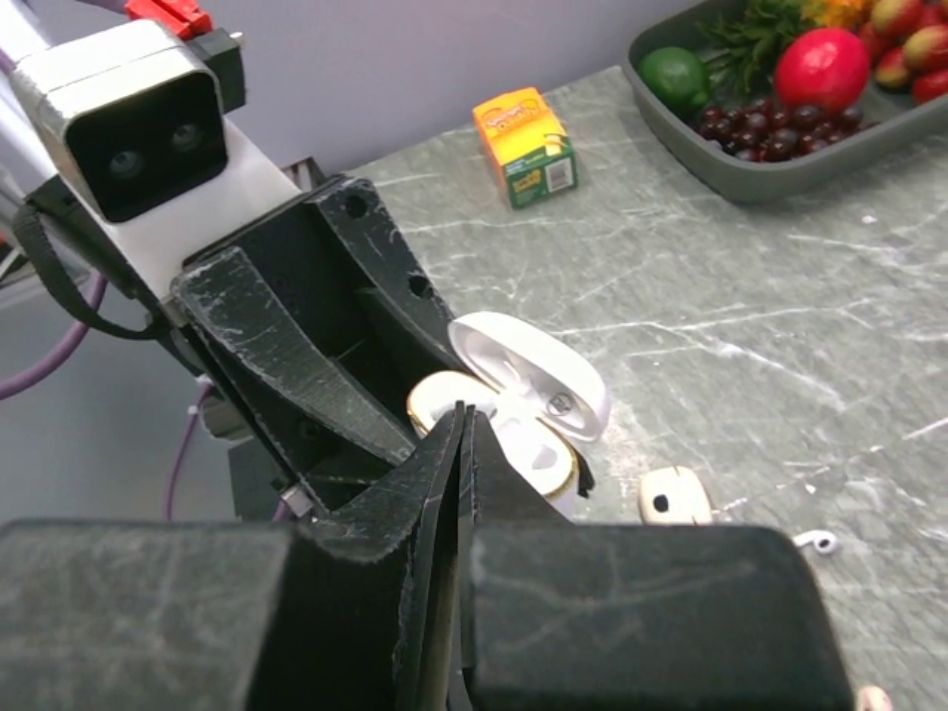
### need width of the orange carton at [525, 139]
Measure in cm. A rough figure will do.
That'd be about 8 centimeters.

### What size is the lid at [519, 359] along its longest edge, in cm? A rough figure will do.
About 5 centimeters, I think.

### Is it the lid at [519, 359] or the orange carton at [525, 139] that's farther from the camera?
It would be the orange carton.

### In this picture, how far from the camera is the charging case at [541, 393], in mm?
That's 163 millimeters.

